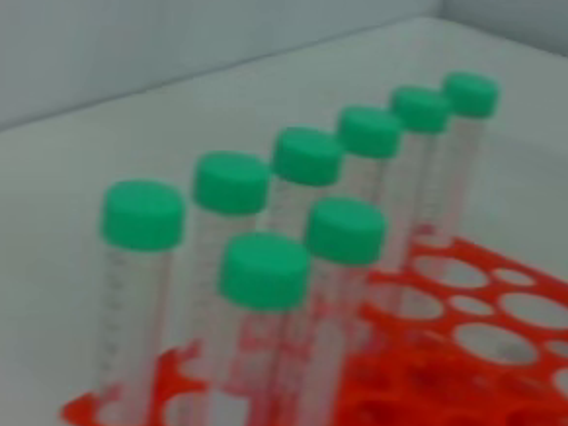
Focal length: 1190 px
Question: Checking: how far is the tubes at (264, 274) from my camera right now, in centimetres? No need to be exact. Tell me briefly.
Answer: From where the picture was taken, the tubes at (264, 274) is about 27 cm away.

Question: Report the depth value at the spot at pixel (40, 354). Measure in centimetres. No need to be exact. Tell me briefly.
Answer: From where the picture was taken, the spot at pixel (40, 354) is about 43 cm away.

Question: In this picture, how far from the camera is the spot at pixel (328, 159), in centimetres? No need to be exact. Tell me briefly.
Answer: The z-distance from the camera to the spot at pixel (328, 159) is 34 cm.

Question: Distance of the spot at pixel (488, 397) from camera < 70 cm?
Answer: yep

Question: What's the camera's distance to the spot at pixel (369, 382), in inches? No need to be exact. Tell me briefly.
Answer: From where the picture was taken, the spot at pixel (369, 382) is about 14 in away.

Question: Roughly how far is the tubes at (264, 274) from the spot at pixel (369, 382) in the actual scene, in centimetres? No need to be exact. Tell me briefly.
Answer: The 3D distance between the tubes at (264, 274) and the spot at pixel (369, 382) comes to 11 cm.

